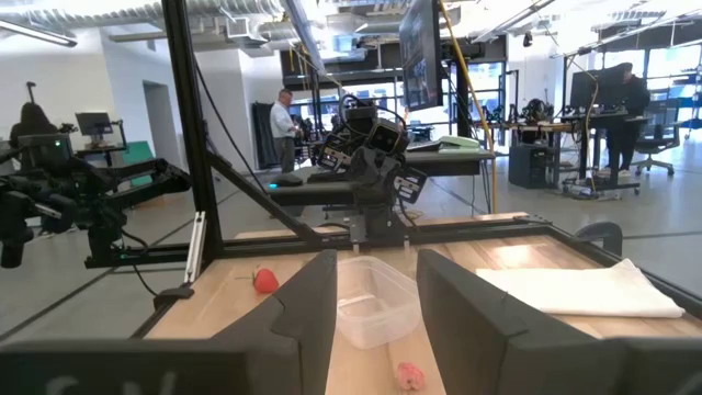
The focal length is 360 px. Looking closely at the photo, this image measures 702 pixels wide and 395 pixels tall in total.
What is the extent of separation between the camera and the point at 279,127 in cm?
496.7

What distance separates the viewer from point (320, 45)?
17.610 ft

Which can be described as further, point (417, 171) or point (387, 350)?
point (417, 171)

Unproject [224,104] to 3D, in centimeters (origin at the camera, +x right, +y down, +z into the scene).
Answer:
(-193.5, -148.4, 555.8)

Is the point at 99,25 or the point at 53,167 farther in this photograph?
the point at 99,25

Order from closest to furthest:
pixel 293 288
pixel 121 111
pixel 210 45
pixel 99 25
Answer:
1. pixel 293 288
2. pixel 99 25
3. pixel 121 111
4. pixel 210 45

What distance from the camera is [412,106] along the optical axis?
1.26 metres

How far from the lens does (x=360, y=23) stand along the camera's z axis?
529.5 cm

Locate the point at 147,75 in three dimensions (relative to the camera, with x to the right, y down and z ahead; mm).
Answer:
(-3097, -1923, 5456)

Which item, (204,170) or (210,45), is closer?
(204,170)

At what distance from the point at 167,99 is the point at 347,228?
5.88m

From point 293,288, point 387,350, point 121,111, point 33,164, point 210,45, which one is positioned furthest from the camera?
point 210,45

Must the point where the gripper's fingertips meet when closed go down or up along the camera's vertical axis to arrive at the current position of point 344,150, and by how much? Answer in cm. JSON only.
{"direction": "up", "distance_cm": 10.1}

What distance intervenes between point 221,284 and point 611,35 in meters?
6.33

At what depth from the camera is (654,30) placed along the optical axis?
4.82 m

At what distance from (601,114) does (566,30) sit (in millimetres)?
2138

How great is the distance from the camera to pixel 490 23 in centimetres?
511.7

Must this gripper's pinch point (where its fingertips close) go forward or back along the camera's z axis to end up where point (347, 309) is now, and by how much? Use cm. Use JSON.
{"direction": "forward", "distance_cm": 41.1}

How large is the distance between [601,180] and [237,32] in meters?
5.13

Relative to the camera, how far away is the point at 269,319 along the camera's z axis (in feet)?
0.21

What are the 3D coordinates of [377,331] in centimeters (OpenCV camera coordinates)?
(3.6, 15.6, 41.9)

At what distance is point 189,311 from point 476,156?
2.781 ft

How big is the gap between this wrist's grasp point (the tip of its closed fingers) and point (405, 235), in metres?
0.66

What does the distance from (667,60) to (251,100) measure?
5882 millimetres

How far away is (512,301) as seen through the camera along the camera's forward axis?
72mm

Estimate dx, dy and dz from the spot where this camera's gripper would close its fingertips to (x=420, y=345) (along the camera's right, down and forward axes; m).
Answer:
(0.078, 0.158, 0.320)

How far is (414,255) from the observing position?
711 mm
